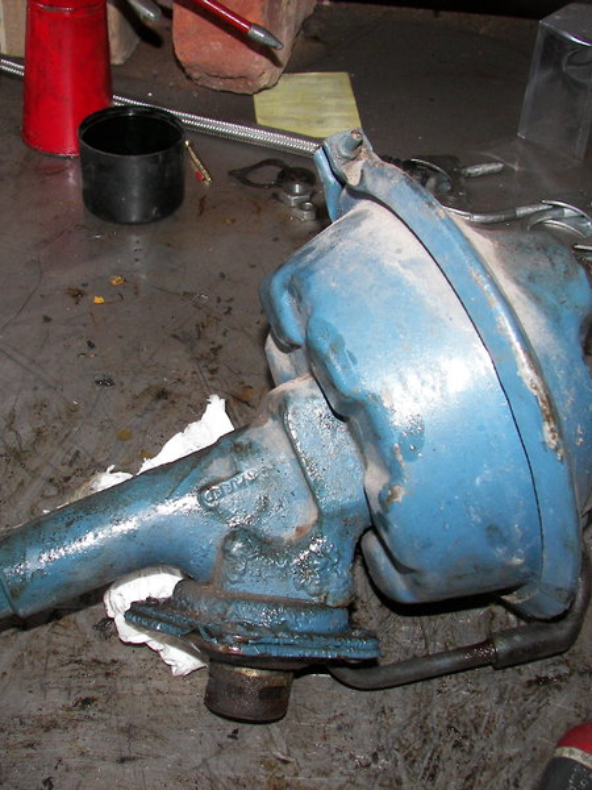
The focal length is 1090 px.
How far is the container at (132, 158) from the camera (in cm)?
72.8
